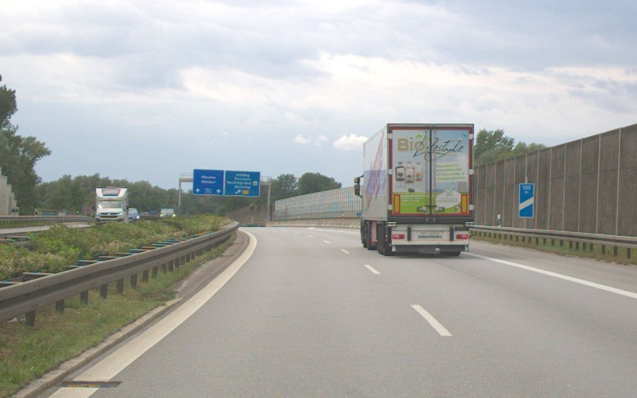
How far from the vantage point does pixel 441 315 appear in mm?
23235

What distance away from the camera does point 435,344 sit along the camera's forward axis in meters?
18.2

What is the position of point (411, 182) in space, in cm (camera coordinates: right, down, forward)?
(271, -48, 4840)

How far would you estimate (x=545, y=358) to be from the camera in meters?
16.8

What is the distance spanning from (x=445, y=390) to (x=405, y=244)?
37.1 meters

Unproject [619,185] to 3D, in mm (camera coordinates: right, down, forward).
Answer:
(10746, -493, 59235)

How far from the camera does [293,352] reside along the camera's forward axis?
1743 centimetres

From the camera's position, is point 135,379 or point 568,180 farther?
point 568,180

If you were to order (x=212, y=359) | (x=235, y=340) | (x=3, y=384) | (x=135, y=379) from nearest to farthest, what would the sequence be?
(x=3, y=384) < (x=135, y=379) < (x=212, y=359) < (x=235, y=340)

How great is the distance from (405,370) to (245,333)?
4.76 meters

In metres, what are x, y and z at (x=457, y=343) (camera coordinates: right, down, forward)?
(1.56, 1.62, 18.70)

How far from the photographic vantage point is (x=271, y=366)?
15.9 m

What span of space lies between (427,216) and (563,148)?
26.5 m

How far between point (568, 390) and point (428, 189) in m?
34.9

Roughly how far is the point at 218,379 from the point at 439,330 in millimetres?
6427

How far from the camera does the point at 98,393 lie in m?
13.6

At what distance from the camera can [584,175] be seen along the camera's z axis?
67130 mm

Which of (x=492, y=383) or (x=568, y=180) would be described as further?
(x=568, y=180)

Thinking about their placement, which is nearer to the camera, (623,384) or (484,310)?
(623,384)

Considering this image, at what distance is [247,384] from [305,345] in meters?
3.98

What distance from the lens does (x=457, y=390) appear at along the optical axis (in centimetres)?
1378

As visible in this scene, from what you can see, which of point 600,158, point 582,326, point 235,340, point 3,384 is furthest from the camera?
point 600,158

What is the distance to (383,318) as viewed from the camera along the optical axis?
2287 cm
